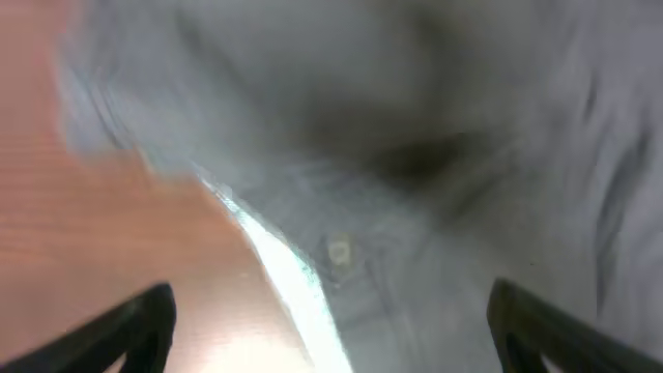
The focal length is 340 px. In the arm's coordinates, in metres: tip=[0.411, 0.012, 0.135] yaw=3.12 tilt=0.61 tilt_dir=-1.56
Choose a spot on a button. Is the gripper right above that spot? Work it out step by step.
Button: at (339, 252)
Going straight down, the gripper lands at: (333, 272)
Offset right in the picture ~ 0.004 m
Offset up in the picture ~ 0.014 m
Picture right, in the arm's axes = (cos(yaw), sin(yaw)) = (cos(3.12), sin(3.12)) = (-1.000, 0.022)
Picture up, in the arm's axes = (-sin(yaw), cos(yaw)) = (-0.022, -1.000)
Move = offset right * picture right + offset up * picture up = 0.004 * (-1.000, 0.022) + 0.014 * (-0.022, -1.000) = (-0.004, -0.014) m
New position = tip + move = (0.411, 0.012) + (-0.004, -0.014) = (0.407, -0.002) m
Distance to move = sqrt((-0.004)**2 + (-0.014)**2) = 0.015 m
Lined up (within 0.02 m)? 0.015 < 0.02, so yes
